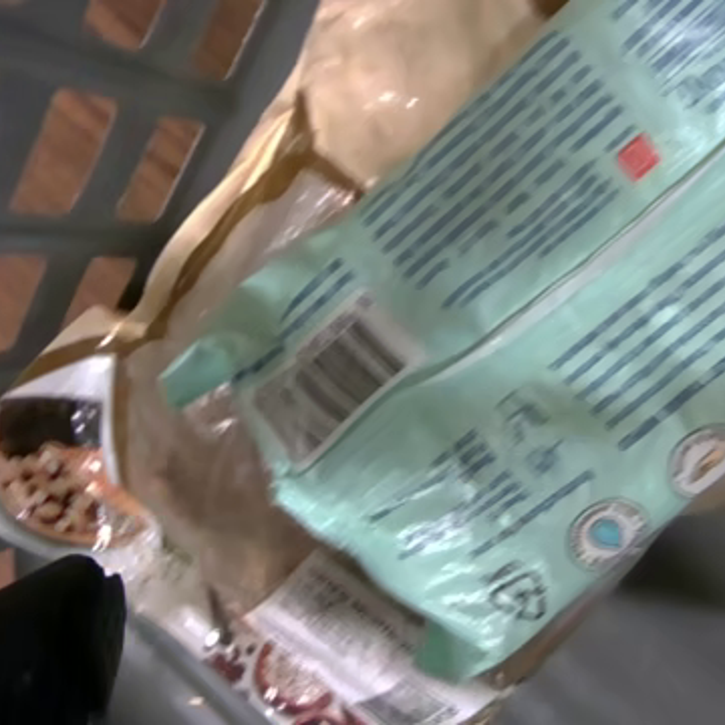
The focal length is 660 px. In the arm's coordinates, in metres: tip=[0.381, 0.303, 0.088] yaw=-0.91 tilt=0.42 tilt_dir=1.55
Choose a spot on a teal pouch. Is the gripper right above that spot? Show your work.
Teal pouch: at (512, 359)
Where the gripper would land: (443, 562)
Offset right in the image ≈ 0.009 m
Offset up in the image ≈ 0.034 m
Image right, in the arm's axes = (cos(yaw), sin(yaw)) = (cos(-0.91), sin(-0.91)) = (0.614, -0.790)
Image up, in the arm's axes = (-sin(yaw), cos(yaw)) = (0.790, 0.614)
Move = offset right · image right + offset up · image up = 0.009 · (0.614, -0.790) + 0.034 · (0.790, 0.614) = (0.032, 0.014) m
Target = tip + move = (0.381, 0.303) + (0.032, 0.014) = (0.413, 0.317) m
Length of the move = √(0.032² + 0.014²) = 0.035 m
Lined up (within 0.02 m)? 0.035 ≥ 0.02, so no
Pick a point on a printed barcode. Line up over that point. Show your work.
Printed barcode: at (333, 381)
Where the gripper would land: (443, 562)
Offset right in the image ≈ -0.017 m
Offset up in the image ≈ 0.030 m
Image right, in the arm's axes = (cos(yaw), sin(yaw)) = (cos(-0.91), sin(-0.91)) = (0.614, -0.790)
Image up, in the arm's axes = (-sin(yaw), cos(yaw)) = (0.790, 0.614)
Move = offset right · image right + offset up · image up = -0.017 · (0.614, -0.790) + 0.030 · (0.790, 0.614) = (0.013, 0.032) m
Target = tip + move = (0.381, 0.303) + (0.013, 0.032) = (0.394, 0.335) m
Length of the move = √(0.013² + 0.032²) = 0.035 m
Lined up already (within 0.02 m)? 0.035 ≥ 0.02, so no
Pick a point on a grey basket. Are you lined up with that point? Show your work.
Grey basket: at (25, 37)
Where the gripper would land: (443, 562)
Offset right in the image ≈ -0.066 m
Offset up in the image ≈ 0.081 m
Image right, in the arm's axes = (cos(yaw), sin(yaw)) = (cos(-0.91), sin(-0.91)) = (0.614, -0.790)
Image up, in the arm's axes = (-sin(yaw), cos(yaw)) = (0.790, 0.614)
Move = offset right · image right + offset up · image up = -0.066 · (0.614, -0.790) + 0.081 · (0.790, 0.614) = (0.023, 0.102) m
Target = tip + move = (0.381, 0.303) + (0.023, 0.102) = (0.404, 0.405) m
Length of the move = √(0.023² + 0.102²) = 0.105 m
Lined up (within 0.02 m)? 0.105 ≥ 0.02, so no
